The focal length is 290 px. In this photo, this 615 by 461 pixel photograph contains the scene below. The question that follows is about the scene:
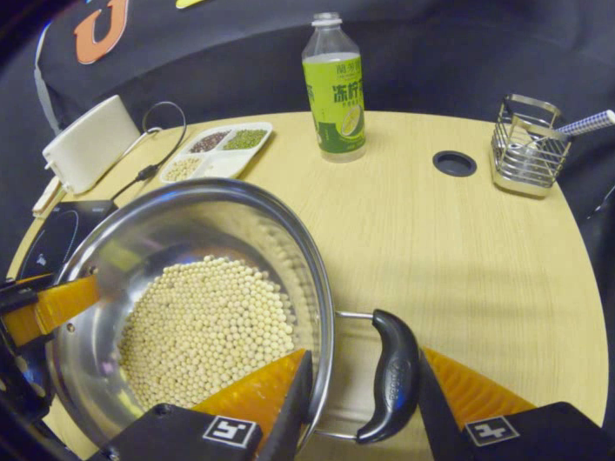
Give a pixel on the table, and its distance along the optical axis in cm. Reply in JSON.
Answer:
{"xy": [461, 248], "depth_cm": 22.7}

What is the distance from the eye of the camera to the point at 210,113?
1.948 feet

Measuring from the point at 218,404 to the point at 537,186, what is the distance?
0.353 m

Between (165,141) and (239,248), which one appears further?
(165,141)

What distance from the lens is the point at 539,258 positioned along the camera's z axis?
19.5 centimetres

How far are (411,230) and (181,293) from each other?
231mm

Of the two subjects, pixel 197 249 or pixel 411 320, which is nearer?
pixel 411 320

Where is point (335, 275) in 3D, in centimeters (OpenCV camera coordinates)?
(2.4, 4.4, 23.8)

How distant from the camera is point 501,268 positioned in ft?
0.663

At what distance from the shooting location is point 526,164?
9.05 inches

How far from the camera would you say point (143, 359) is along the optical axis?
202mm

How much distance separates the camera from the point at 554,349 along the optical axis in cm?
13.7

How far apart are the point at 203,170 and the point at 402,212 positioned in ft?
0.914

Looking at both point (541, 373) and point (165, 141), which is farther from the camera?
point (165, 141)

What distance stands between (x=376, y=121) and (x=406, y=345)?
401mm

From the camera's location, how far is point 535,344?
147mm

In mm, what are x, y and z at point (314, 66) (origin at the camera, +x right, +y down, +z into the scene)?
(-2, -197, 248)

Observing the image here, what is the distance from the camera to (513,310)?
0.567ft
